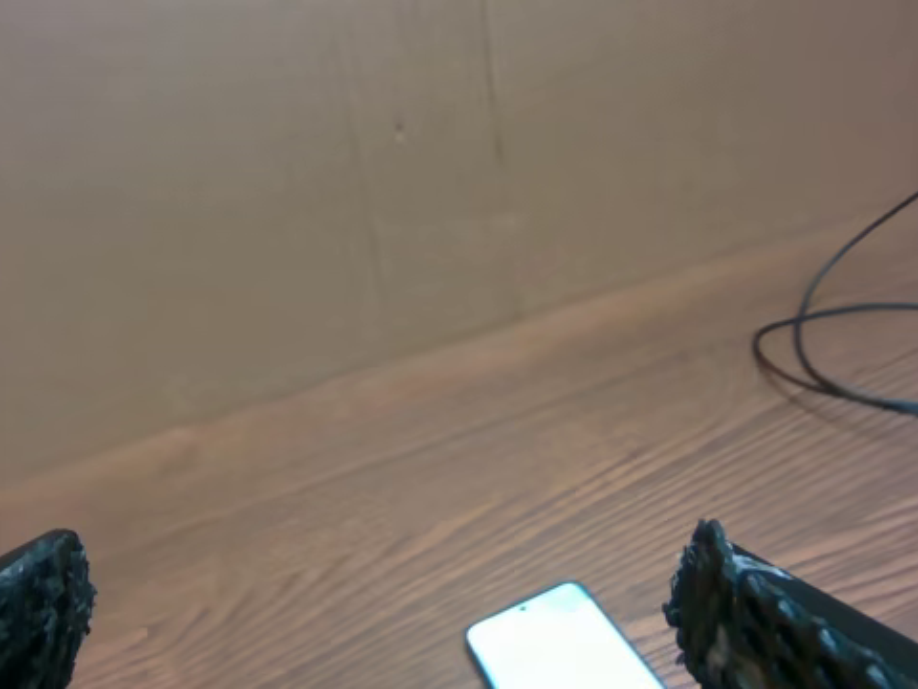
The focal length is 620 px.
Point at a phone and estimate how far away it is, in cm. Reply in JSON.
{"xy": [551, 644], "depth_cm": 33.1}
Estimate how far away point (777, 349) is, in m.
0.545
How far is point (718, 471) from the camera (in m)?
0.430
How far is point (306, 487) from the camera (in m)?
0.504
